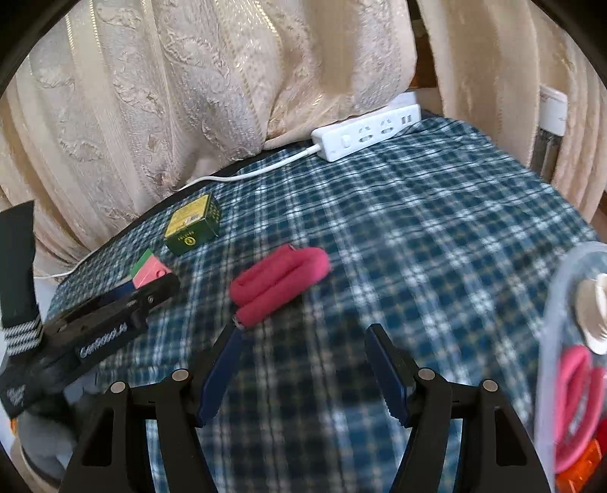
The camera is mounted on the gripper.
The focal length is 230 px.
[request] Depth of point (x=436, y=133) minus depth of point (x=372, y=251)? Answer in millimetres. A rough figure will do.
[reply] Point (x=436, y=133) is farther by 92 mm.
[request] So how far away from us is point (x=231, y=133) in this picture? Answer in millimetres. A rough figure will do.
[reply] Around 294 mm.
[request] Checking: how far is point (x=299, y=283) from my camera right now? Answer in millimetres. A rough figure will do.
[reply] 164 mm.
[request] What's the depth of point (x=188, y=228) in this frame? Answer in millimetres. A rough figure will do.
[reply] Around 238 mm.
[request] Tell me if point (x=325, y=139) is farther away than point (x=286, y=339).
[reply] yes
